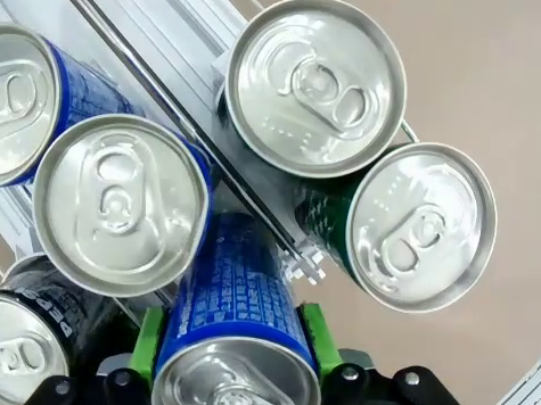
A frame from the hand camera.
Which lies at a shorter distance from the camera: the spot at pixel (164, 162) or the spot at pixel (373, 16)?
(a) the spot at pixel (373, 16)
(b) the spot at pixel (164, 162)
b

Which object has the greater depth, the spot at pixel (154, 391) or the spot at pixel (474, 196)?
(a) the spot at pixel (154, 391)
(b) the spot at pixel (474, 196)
b

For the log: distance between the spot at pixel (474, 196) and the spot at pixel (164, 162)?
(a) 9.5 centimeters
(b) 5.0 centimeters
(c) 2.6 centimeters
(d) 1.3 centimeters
a

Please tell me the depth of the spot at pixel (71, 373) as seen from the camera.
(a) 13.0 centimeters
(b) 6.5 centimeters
a

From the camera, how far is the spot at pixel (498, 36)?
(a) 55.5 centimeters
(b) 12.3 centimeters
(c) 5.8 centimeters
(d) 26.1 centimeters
d

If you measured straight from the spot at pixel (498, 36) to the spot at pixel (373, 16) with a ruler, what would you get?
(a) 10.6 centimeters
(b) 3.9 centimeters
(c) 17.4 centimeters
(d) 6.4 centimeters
a

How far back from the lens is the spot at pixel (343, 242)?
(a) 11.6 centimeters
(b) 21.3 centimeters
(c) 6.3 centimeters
a

